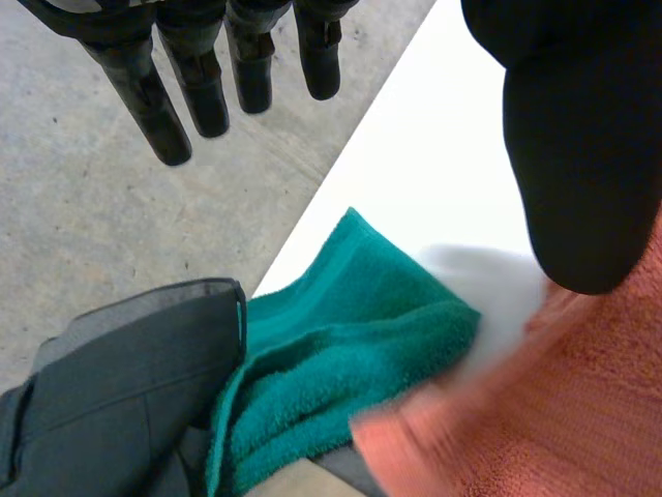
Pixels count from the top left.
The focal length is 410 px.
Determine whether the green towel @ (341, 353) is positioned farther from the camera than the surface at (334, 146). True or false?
false

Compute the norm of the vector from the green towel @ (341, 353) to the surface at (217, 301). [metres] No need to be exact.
Best guess: 0.07 m.

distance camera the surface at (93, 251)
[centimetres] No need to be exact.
51 cm, roughly.

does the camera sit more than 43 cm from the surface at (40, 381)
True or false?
false

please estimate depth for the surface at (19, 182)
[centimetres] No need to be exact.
The camera is 47 cm from the surface at (19, 182).

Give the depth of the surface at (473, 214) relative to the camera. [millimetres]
Maybe 262 mm.

